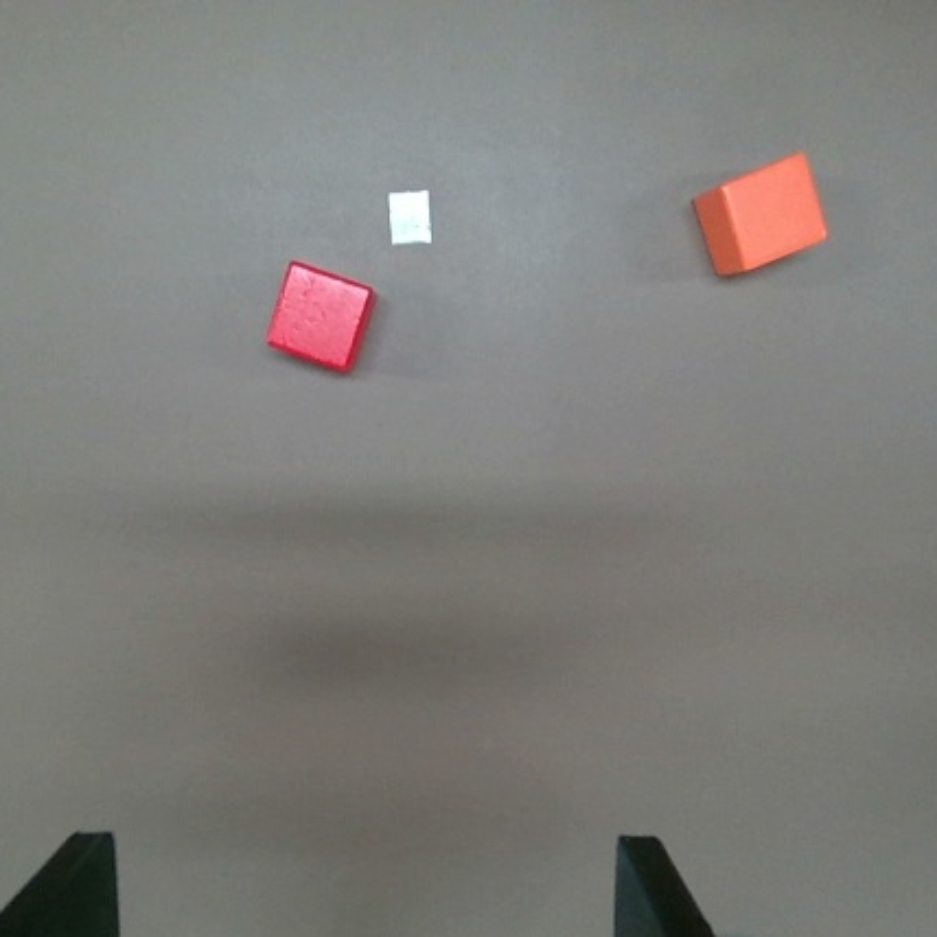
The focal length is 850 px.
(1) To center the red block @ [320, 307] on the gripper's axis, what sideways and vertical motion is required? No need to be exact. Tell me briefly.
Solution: It's 5 cm to the left and 16 cm up.
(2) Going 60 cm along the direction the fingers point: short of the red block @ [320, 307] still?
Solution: No
